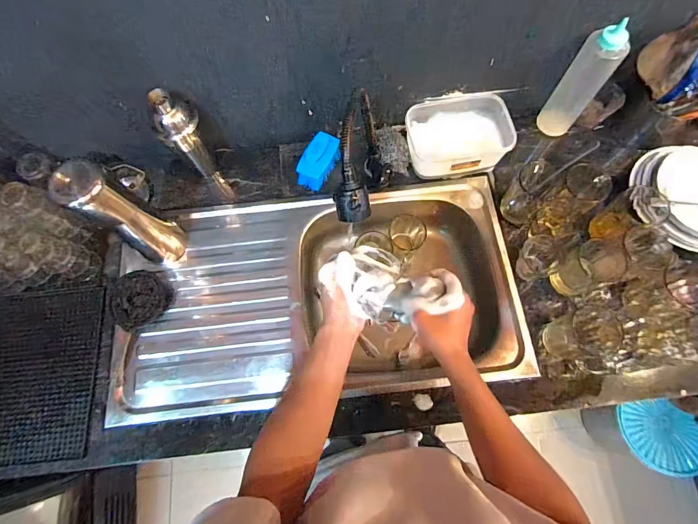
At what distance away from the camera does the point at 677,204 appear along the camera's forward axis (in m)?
0.70

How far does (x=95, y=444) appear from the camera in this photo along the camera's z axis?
2.037 feet

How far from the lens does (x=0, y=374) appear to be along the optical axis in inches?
26.22

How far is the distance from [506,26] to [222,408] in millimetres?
801

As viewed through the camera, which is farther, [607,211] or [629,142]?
[629,142]

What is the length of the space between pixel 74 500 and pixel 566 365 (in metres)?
1.35

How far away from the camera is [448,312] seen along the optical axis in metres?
0.49

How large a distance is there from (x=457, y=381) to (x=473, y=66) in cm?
56.1

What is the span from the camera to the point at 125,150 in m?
0.78

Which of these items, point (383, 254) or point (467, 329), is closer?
point (467, 329)

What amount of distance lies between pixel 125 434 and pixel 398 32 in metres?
0.80

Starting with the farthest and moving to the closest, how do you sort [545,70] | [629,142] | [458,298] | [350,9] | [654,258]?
[629,142] > [545,70] > [654,258] > [350,9] > [458,298]

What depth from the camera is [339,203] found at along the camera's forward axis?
20.40 inches

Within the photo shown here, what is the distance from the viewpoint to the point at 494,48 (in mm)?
651

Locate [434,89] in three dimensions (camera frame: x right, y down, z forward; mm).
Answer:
(167, -333, 718)

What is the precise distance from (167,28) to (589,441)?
188.8 cm

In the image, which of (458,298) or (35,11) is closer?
(458,298)

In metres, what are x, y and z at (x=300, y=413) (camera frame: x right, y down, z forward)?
(-0.064, 0.203, 0.495)

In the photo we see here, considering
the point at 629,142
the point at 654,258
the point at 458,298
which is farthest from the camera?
the point at 629,142

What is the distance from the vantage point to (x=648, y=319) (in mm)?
645

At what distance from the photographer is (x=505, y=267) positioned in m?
0.70

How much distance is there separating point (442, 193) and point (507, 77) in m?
0.25

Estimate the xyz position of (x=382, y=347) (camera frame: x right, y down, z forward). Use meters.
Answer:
(0.070, 0.181, 0.780)
